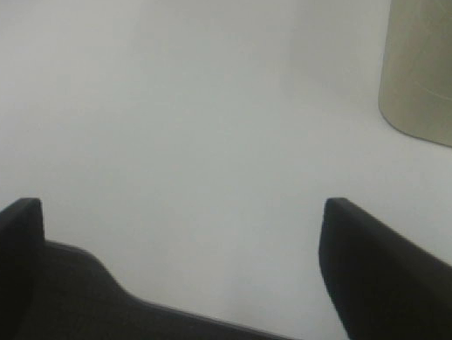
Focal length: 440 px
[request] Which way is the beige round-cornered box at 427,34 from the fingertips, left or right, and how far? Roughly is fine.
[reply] It's 7 inches to the right.
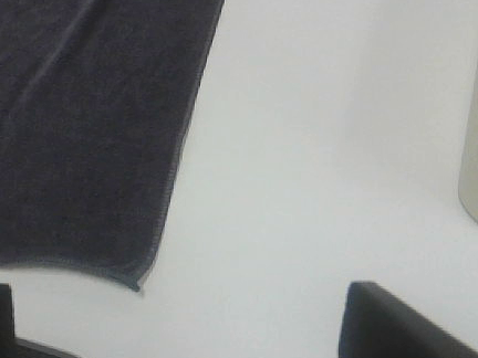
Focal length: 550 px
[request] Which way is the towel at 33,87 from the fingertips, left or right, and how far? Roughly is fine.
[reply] It's 4 inches to the left.
